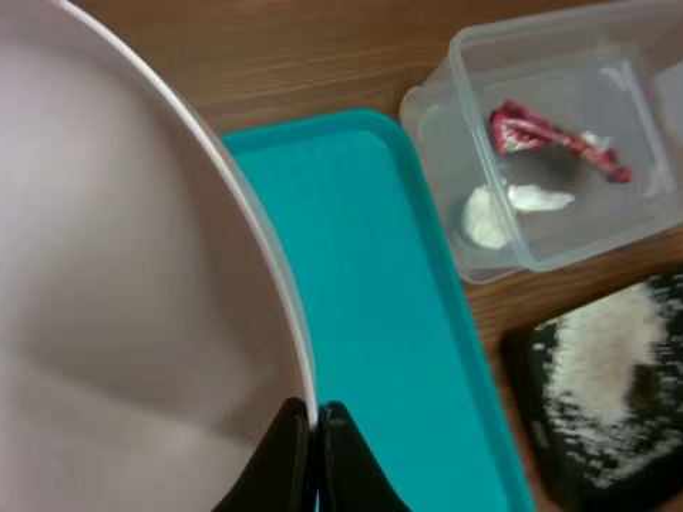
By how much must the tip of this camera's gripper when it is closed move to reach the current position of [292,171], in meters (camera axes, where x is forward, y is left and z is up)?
(0.289, 0.035, 0.105)

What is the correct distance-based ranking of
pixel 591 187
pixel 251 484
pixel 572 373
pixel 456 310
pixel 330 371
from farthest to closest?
pixel 591 187
pixel 572 373
pixel 456 310
pixel 330 371
pixel 251 484

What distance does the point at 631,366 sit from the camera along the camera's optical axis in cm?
46.8

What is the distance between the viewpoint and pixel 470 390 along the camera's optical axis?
410 millimetres

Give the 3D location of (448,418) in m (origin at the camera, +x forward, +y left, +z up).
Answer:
(0.400, -0.091, -0.139)

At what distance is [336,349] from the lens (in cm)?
37.6

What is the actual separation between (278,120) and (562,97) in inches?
12.00

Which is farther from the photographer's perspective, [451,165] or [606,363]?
[606,363]

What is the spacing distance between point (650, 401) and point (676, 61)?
34.3 cm

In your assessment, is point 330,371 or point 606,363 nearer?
point 330,371

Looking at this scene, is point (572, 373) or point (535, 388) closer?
point (535, 388)

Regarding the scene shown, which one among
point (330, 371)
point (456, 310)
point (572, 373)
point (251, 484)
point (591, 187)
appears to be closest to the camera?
point (251, 484)

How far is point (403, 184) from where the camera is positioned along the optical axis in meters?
0.42

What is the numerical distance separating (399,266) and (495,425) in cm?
15.9

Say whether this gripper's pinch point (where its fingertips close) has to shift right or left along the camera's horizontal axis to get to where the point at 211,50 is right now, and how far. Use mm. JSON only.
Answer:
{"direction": "left", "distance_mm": 103}

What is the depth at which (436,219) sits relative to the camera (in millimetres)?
407

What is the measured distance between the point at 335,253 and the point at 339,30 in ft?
0.68

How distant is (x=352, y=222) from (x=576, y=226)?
9.26 inches

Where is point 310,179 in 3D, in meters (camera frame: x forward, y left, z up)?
(0.388, 0.026, 0.064)

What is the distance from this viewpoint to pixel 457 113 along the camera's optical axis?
1.146ft

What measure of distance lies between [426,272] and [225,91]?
0.23 m

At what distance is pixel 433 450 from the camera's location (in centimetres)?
39.1

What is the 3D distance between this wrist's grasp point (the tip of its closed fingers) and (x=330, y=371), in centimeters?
28.3

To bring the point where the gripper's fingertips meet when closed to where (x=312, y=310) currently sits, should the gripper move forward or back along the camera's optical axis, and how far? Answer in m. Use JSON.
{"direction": "forward", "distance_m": 0.279}

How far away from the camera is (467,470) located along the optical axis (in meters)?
0.40

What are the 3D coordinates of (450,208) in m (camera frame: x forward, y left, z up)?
(0.418, -0.096, 0.042)

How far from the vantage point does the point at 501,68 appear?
17.67 inches
